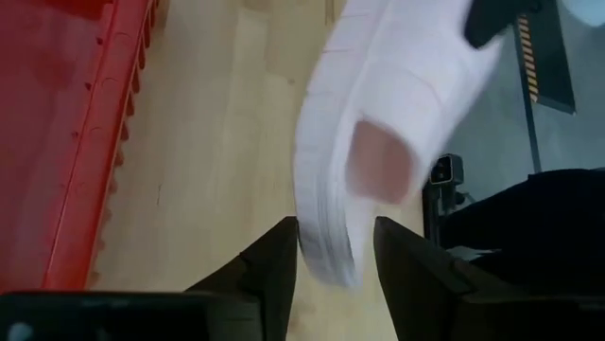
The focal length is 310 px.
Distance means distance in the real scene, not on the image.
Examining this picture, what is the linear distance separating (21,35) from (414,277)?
0.455 meters

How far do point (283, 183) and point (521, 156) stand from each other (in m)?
2.123

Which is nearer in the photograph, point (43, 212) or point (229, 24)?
point (43, 212)

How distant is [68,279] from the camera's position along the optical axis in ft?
0.502

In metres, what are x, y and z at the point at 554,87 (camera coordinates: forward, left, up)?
(2.278, -1.874, 0.647)

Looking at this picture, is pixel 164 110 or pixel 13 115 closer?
pixel 13 115

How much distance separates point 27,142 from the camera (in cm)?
30.2

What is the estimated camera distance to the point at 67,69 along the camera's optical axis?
334 millimetres

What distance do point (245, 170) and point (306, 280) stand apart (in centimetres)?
16.8

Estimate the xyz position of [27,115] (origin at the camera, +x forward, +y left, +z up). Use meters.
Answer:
(0.309, 0.283, 0.060)

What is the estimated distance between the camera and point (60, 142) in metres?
0.311

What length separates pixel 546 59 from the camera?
2.328 meters

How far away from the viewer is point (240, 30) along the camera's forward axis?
0.450 m

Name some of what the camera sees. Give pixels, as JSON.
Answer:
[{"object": "pink slide", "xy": [388, 124]}]

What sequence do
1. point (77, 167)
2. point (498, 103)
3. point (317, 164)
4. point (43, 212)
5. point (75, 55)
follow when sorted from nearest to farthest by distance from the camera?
point (317, 164) → point (77, 167) → point (43, 212) → point (75, 55) → point (498, 103)

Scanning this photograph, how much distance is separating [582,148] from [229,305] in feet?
9.853

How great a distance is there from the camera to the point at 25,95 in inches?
12.37

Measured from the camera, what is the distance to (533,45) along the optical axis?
7.556 ft
